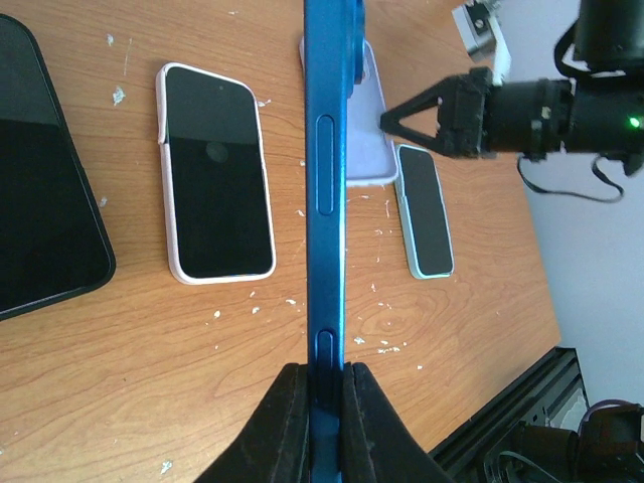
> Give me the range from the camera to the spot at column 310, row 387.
8.0 cm
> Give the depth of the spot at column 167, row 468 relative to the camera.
22.1 cm
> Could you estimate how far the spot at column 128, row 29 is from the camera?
25.9 cm
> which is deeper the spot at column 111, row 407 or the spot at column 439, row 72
the spot at column 439, row 72
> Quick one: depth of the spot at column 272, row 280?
29.7 cm
